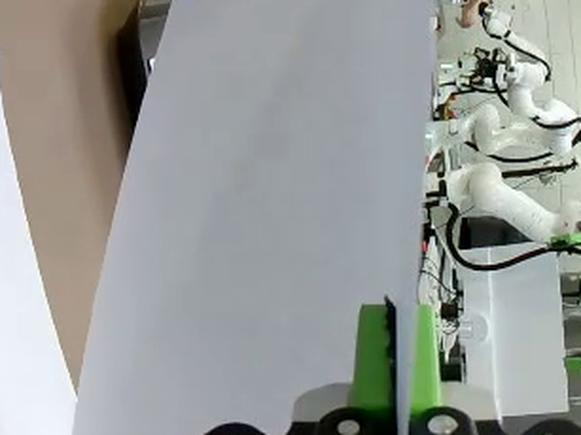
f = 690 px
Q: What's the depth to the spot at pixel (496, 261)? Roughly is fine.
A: 2.4 meters
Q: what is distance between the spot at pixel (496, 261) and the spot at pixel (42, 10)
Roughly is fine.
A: 2.2 meters
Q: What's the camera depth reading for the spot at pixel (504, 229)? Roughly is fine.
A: 2.5 meters
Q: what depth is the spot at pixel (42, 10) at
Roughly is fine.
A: 0.4 meters
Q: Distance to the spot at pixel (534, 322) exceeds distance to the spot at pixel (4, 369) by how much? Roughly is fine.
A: 2.0 meters
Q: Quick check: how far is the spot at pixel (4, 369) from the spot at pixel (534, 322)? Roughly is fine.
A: 2.3 meters
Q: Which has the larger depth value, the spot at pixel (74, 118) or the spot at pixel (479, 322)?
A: the spot at pixel (479, 322)
